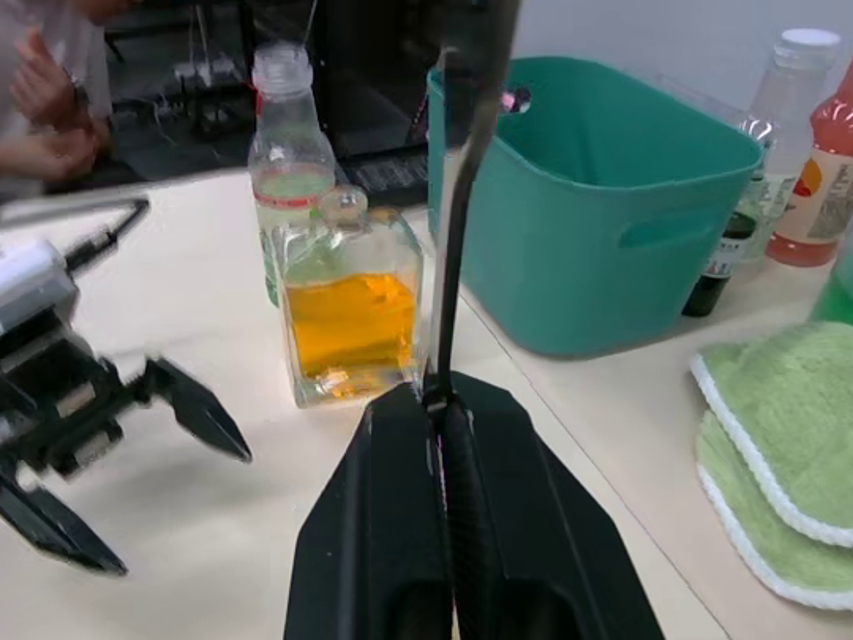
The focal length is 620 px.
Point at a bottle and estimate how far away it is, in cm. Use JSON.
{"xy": [293, 165], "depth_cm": 44.5}
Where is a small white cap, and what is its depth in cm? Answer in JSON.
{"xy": [801, 49], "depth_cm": 43.5}
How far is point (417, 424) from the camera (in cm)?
7.7
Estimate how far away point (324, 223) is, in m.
0.379
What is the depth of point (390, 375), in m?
0.443
